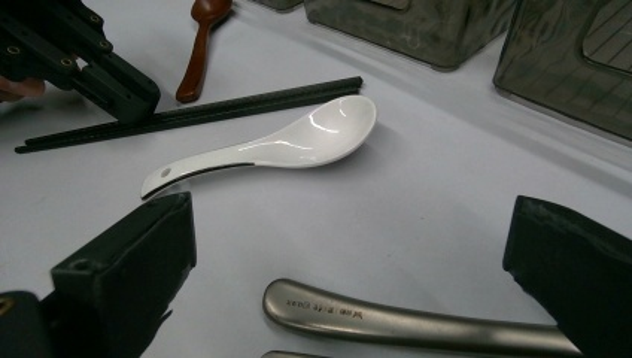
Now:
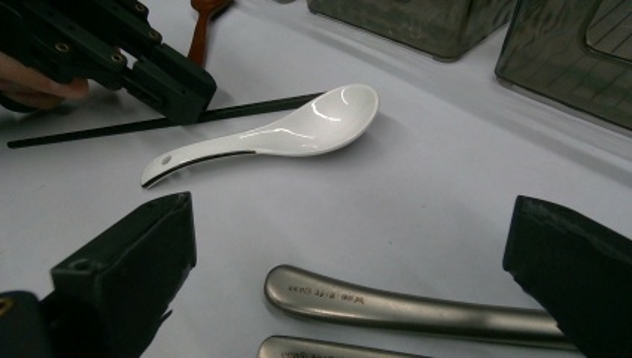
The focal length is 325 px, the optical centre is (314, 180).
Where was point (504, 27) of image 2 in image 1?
[502, 36]
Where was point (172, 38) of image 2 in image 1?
[173, 48]
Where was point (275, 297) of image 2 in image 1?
[273, 312]
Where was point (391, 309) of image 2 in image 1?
[390, 324]
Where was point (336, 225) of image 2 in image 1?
[335, 238]
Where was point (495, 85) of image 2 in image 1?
[493, 95]
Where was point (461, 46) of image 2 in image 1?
[459, 56]
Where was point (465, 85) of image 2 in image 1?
[464, 95]
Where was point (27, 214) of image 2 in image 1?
[27, 226]
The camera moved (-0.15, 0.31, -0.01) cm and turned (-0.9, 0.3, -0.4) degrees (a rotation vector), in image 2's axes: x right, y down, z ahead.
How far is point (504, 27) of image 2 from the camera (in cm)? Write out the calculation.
In image 1: (502, 36)
Lens distortion: small
Corrected for the turn = (502, 36) rotated by (0.9, -0.3, 0.4) degrees = (502, 32)
Disparity in y = 32 − 27 = 5 px, too small to triangulate
Estimated depth ≈ 22.0 cm
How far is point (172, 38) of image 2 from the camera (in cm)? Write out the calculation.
In image 1: (173, 48)
Lens distortion: small
Corrected for the turn = (173, 48) rotated by (0.9, -0.3, 0.4) degrees = (171, 41)
Disparity in y = 41 − 38 = 3 px, too small to triangulate
Estimated depth ≈ 28.9 cm
